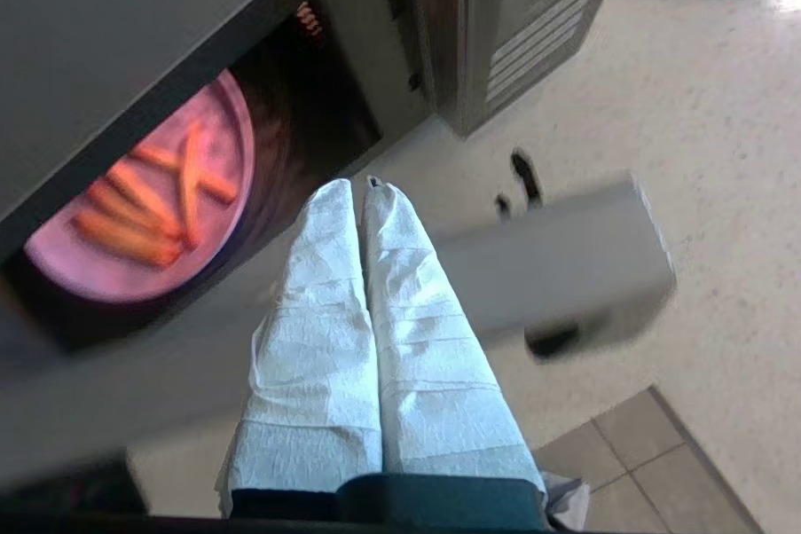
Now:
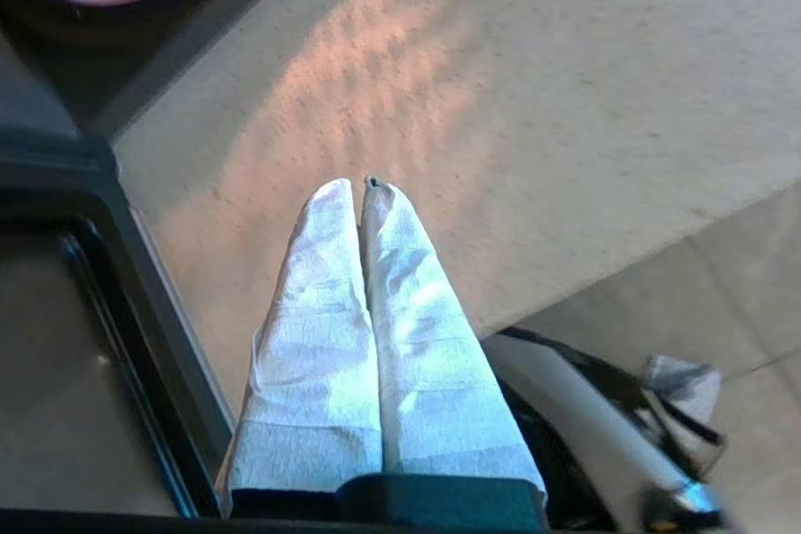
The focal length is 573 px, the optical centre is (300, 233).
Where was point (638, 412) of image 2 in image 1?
hidden
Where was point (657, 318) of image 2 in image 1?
hidden
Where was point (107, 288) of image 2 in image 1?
[93, 500]
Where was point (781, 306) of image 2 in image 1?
[629, 425]
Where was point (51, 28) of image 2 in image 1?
[60, 304]
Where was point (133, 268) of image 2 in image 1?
[116, 483]
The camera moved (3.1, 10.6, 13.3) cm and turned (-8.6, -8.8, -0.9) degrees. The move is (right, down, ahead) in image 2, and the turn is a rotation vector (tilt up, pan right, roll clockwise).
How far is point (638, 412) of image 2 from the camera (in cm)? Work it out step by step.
Match in image 1: hidden, so can't triangulate
Estimated depth ≈ 93.6 cm
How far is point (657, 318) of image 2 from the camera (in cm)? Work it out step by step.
Match in image 1: hidden, so can't triangulate
Estimated depth ≈ 96.5 cm
